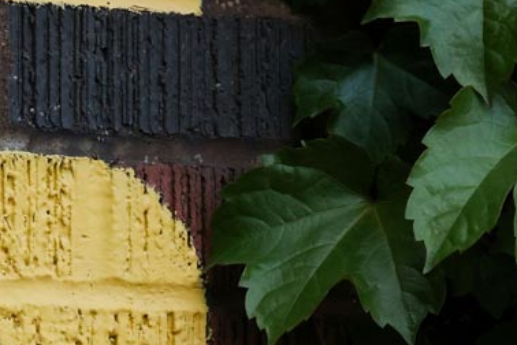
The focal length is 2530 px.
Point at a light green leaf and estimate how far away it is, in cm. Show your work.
Location: (320, 240)
Edge pixels: (226, 195), (434, 295)
Apparent size = sqrt((434 - 226)**2 + (295 - 195)**2) = 231 px
Actual size ~ 10.8 cm
Distance = focal length * actual size / apparent size = 2530 * 10.8 / 231 = 118.3 cm
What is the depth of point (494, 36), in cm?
117.6
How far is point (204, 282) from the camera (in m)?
1.21
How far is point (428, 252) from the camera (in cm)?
114.9
